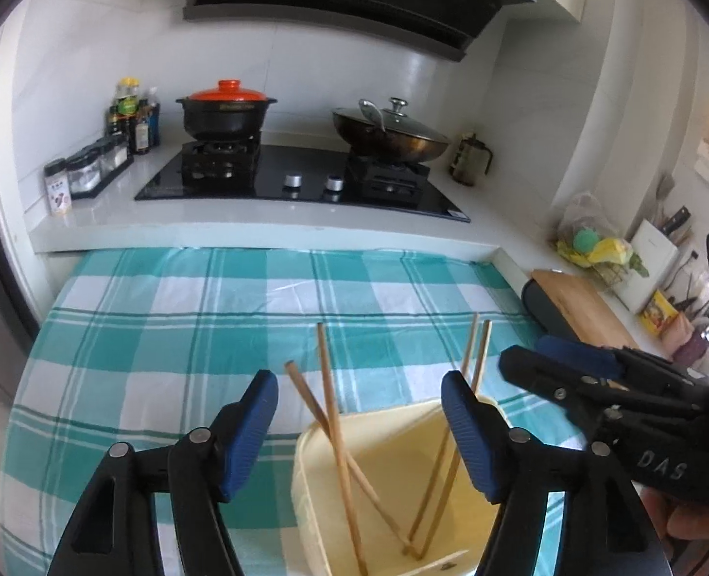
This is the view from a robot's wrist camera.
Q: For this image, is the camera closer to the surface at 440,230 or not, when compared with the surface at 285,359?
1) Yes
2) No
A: 2) No
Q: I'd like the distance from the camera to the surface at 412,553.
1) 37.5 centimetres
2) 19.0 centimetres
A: 2) 19.0 centimetres
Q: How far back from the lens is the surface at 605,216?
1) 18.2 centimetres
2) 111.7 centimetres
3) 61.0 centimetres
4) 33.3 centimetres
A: 3) 61.0 centimetres
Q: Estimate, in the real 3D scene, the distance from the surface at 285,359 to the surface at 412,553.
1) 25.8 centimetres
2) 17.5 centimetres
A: 1) 25.8 centimetres
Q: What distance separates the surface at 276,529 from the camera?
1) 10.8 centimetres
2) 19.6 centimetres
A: 2) 19.6 centimetres
